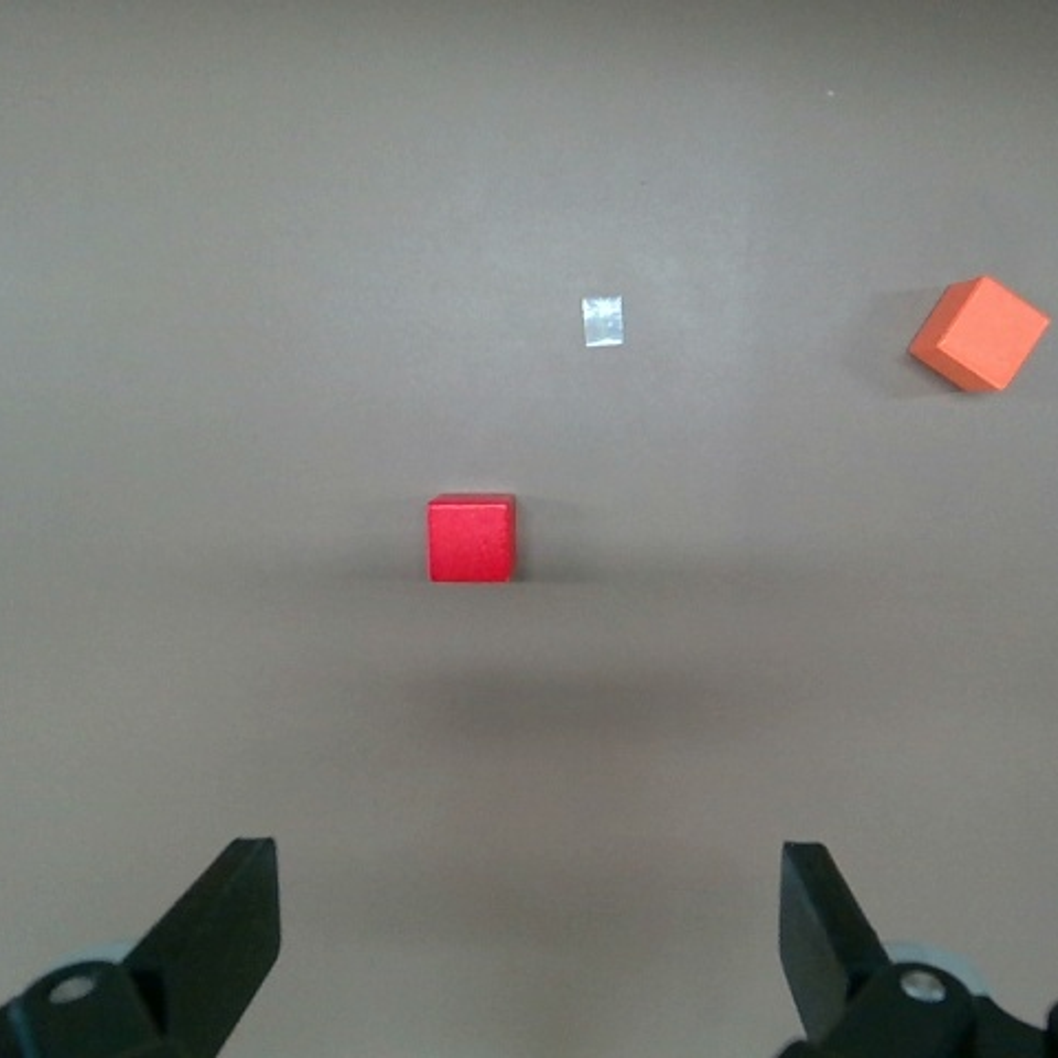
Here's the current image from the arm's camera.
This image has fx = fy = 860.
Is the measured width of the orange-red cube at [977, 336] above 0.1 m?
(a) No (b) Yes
a
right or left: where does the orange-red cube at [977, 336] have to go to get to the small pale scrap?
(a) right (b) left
b
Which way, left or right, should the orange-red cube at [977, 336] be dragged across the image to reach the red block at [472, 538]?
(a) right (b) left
b
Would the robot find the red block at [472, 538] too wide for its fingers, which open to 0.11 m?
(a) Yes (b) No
b
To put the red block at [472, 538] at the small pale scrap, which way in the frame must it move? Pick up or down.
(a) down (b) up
b
